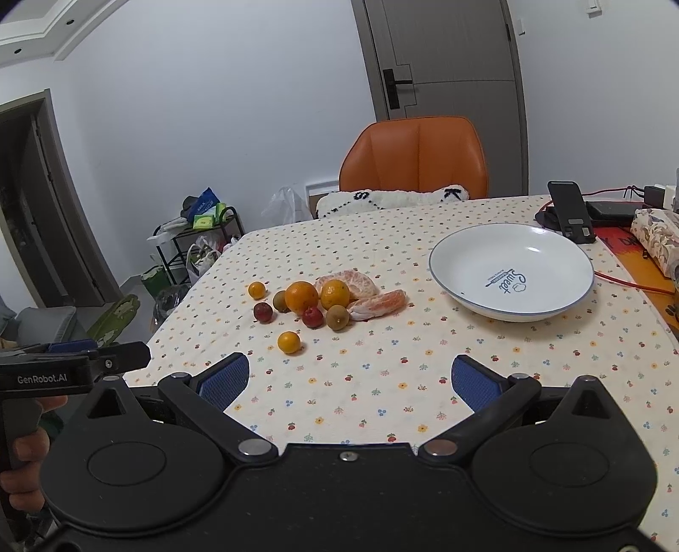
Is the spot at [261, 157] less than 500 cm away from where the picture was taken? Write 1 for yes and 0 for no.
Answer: 1
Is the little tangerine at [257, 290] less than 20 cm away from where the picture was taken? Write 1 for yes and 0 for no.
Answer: 0
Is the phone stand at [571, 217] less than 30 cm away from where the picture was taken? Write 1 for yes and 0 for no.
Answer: 0
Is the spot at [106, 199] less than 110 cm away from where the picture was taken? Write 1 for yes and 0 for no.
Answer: 0
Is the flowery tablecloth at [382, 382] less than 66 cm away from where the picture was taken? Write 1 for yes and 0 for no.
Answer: 1
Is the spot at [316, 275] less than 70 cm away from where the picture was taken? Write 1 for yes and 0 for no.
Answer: 1
